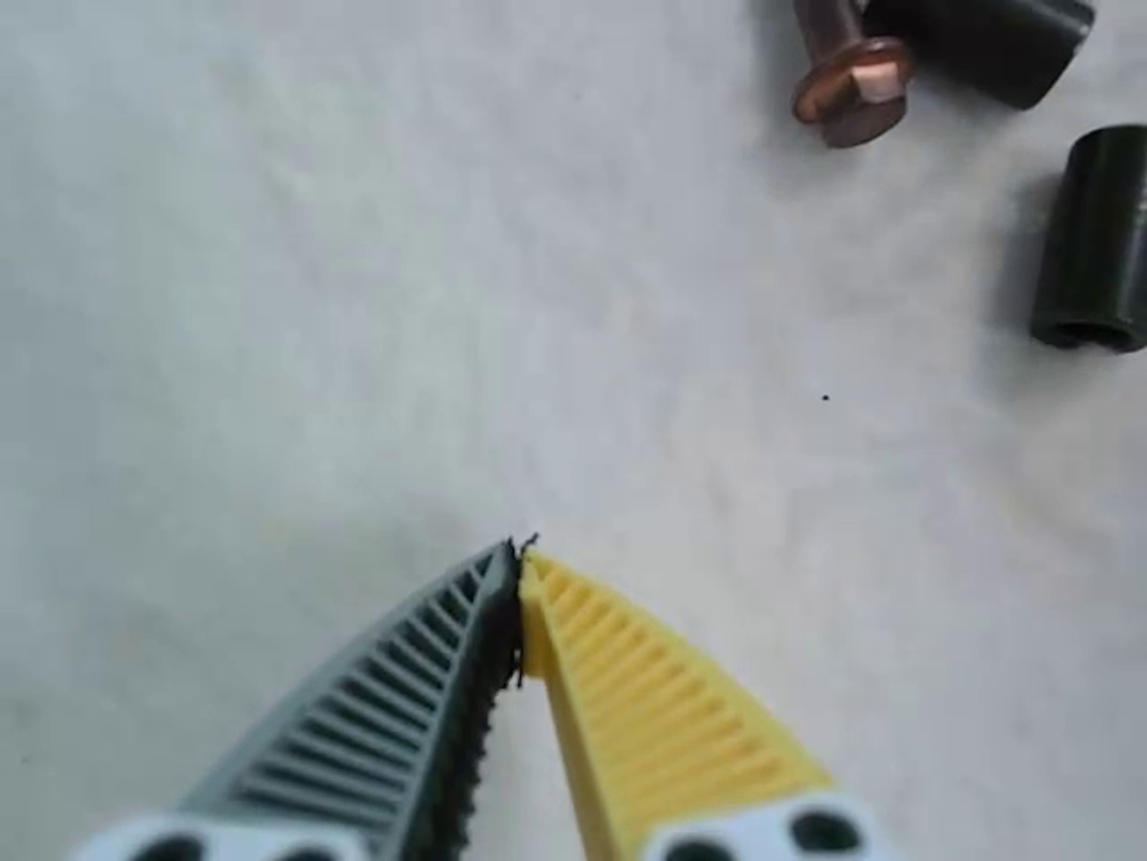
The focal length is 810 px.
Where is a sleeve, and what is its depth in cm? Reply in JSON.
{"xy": [1094, 243], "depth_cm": 13.1}
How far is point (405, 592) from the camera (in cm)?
14.0
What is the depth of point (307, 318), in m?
0.15
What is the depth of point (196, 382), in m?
0.15
